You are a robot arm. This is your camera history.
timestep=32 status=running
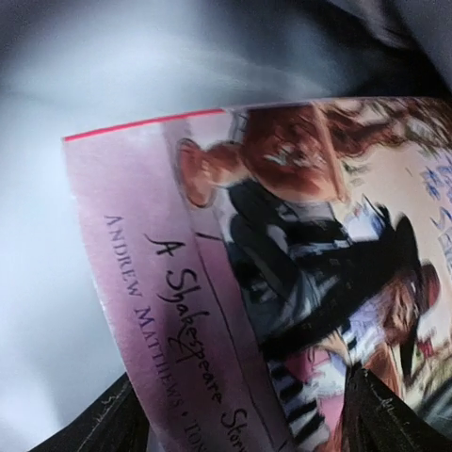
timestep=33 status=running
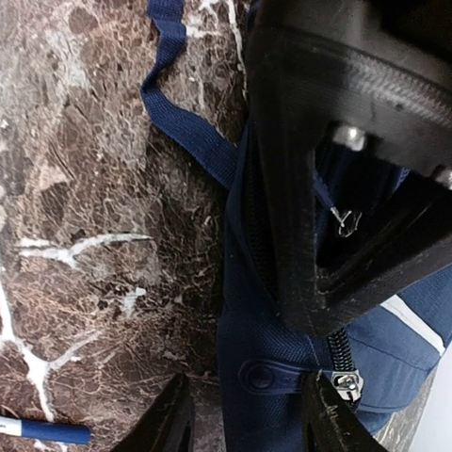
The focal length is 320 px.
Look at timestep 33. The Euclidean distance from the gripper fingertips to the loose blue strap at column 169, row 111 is 14.1 centimeters.
